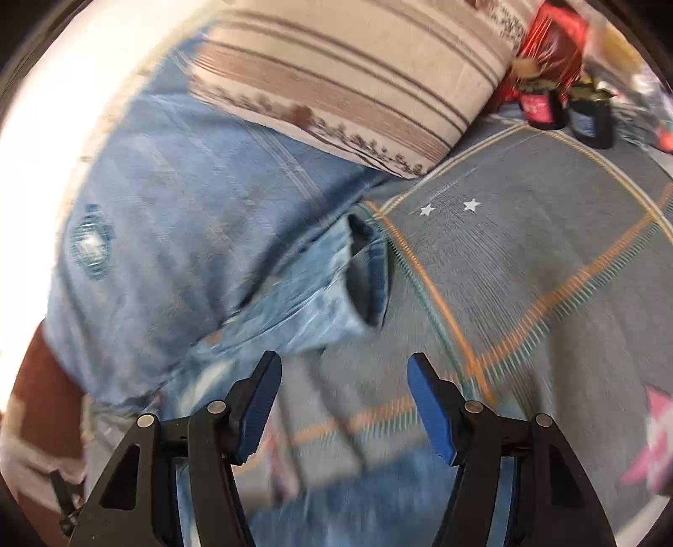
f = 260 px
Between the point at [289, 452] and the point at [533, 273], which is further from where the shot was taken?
the point at [289, 452]
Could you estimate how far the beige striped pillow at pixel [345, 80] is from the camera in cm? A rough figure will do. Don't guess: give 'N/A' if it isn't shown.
17cm
